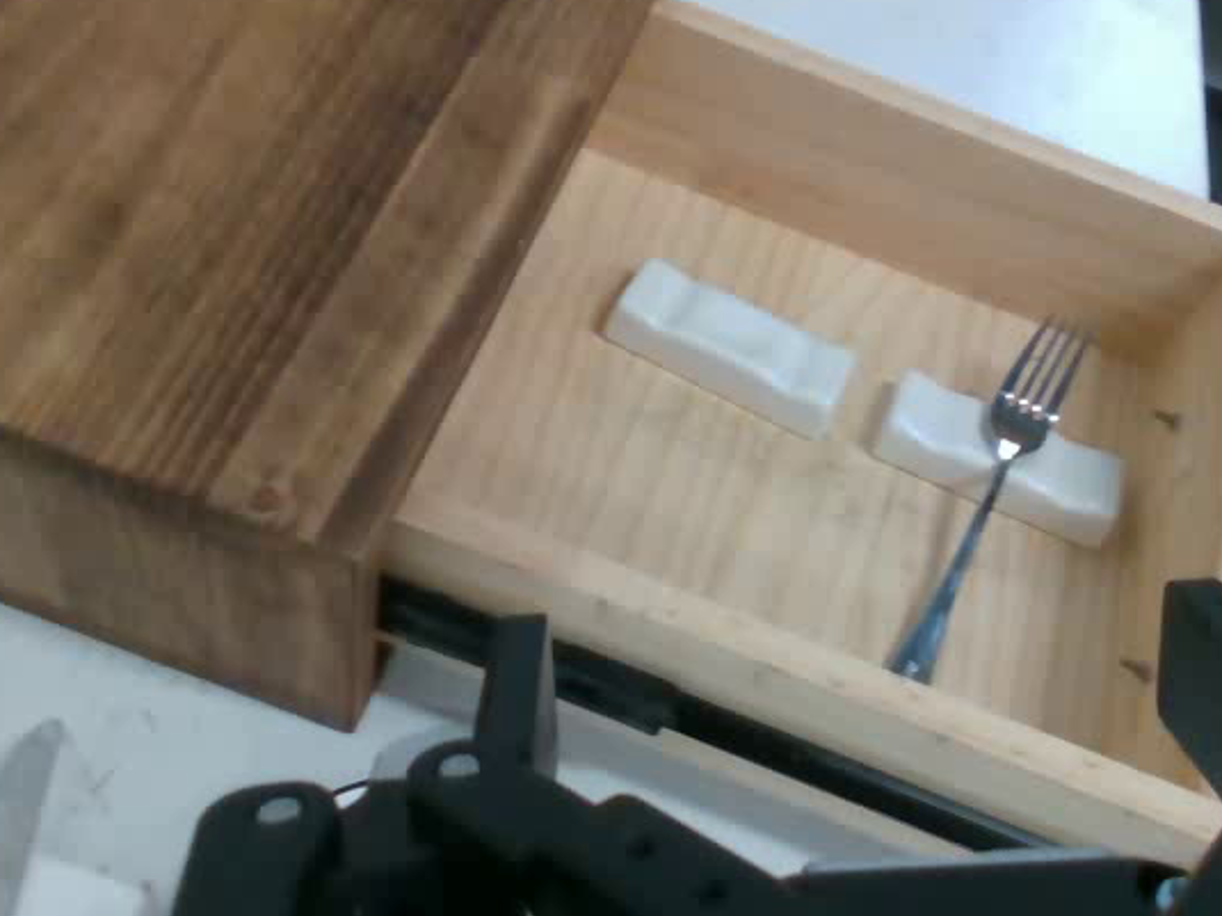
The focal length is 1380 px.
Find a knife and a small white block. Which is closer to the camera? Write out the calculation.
Knife: pixel (10, 814), depth: about 47.0 cm
Small white block: pixel (688, 327), depth: about 59.1 cm
Depths: 47.0 < 59.1
Answer: knife
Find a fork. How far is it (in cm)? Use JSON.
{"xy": [1024, 410], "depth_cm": 60.4}
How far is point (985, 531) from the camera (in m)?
0.592
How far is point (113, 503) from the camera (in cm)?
42.7
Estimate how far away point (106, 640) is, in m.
0.516
